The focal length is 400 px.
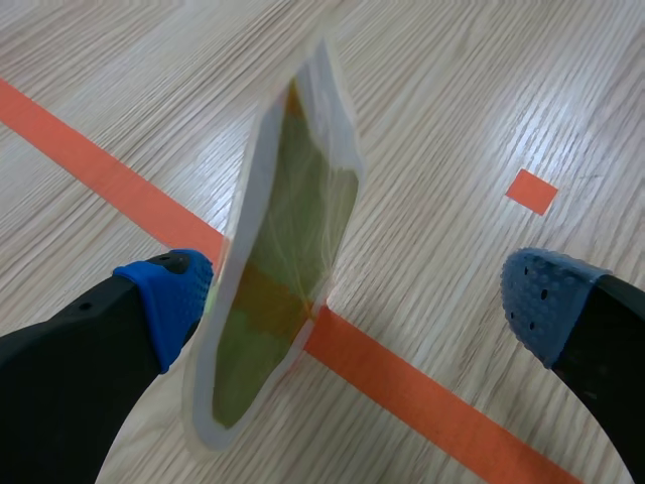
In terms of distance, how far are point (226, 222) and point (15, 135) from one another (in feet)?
0.434

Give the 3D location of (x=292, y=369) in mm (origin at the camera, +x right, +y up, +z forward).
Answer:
(-13, -48, 159)

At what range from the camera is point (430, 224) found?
18.5 centimetres

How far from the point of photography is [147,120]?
0.704ft

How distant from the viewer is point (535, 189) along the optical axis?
192 mm

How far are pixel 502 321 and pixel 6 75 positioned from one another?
0.301 meters

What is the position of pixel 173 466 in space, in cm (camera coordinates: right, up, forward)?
(-5.6, -8.0, 14.6)

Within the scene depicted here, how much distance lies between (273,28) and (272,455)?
0.772 ft

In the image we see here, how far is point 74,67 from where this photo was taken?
0.233 metres

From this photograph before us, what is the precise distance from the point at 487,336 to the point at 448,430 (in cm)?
4.1

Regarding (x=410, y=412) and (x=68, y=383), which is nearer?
(x=68, y=383)

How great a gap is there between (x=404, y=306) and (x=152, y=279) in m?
0.110

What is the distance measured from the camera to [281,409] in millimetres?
153

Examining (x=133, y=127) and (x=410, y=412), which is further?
(x=133, y=127)

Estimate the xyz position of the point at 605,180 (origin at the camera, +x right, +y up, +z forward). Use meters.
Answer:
(0.138, 0.035, 0.194)

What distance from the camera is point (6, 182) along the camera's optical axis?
0.200 metres

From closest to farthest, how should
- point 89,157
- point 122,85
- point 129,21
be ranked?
point 89,157 → point 122,85 → point 129,21

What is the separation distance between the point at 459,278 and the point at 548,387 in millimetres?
55

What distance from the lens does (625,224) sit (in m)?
0.184

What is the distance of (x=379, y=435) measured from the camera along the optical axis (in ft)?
0.488

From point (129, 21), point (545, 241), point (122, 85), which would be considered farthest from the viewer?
point (129, 21)

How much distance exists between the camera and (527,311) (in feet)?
0.325

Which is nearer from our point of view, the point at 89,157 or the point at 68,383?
the point at 68,383
